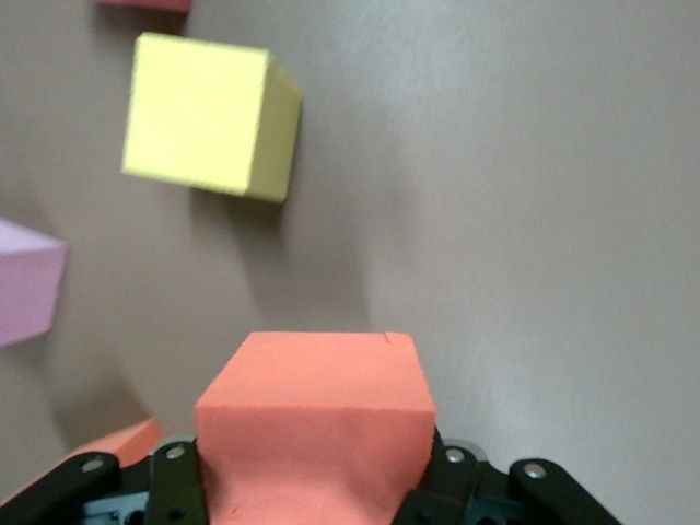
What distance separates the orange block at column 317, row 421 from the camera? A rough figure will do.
11 centimetres.
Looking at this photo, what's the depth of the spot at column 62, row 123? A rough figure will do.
26 centimetres.
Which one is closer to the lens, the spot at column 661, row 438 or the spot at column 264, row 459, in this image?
The spot at column 264, row 459.
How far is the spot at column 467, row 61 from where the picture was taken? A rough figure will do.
23 centimetres.
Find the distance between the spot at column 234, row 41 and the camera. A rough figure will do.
24 centimetres.
